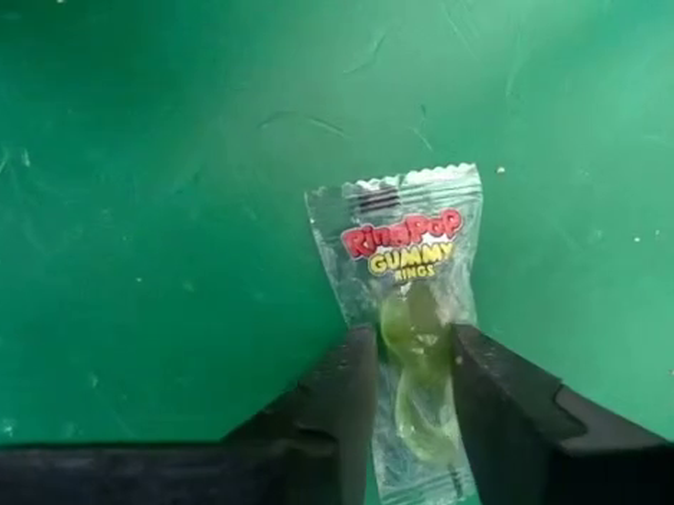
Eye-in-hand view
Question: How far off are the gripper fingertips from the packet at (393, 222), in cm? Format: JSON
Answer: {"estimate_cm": 3.0}

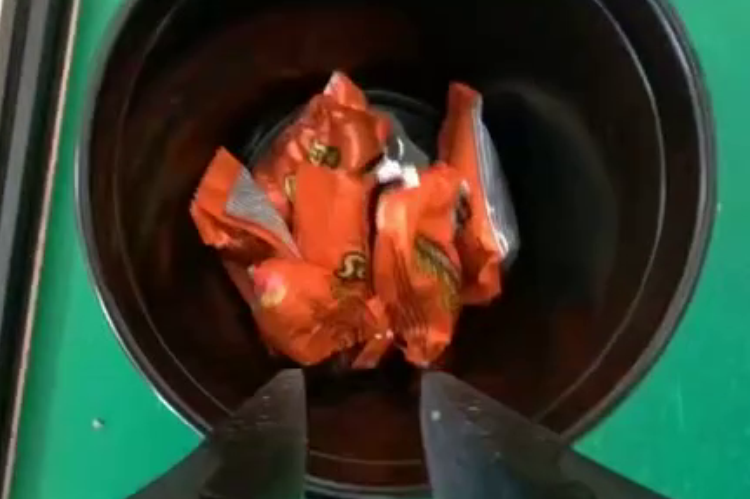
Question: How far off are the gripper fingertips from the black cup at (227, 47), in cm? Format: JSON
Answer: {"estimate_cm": 11.7}

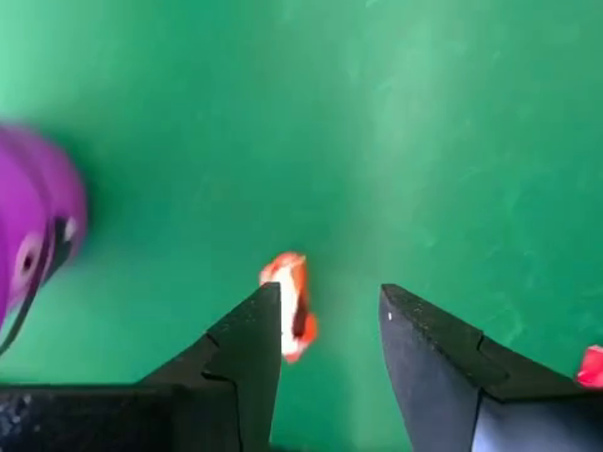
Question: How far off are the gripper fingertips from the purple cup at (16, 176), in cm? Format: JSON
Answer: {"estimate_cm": 17.5}

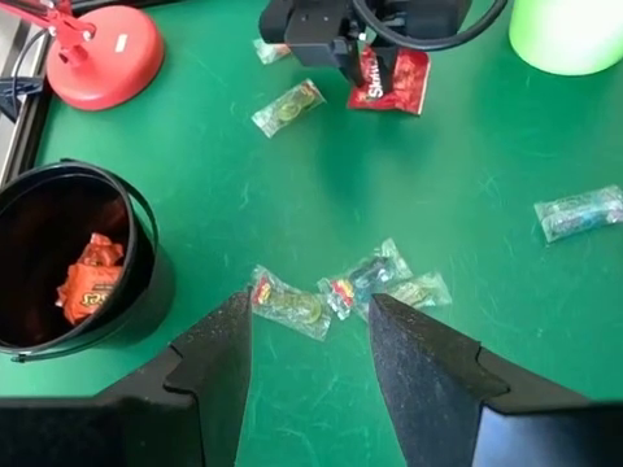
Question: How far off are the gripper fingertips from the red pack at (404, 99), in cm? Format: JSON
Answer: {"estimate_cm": 35.9}

